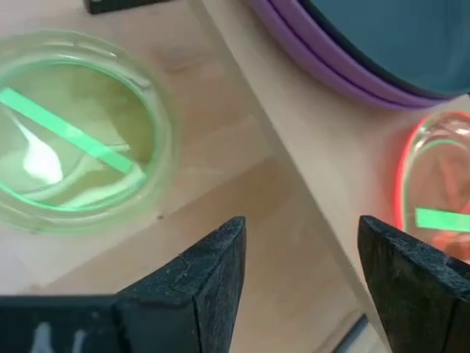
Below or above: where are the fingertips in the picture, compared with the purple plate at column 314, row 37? below
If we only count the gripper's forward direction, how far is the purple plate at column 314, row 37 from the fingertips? roughly 0.05 m
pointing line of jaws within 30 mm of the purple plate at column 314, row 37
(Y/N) N
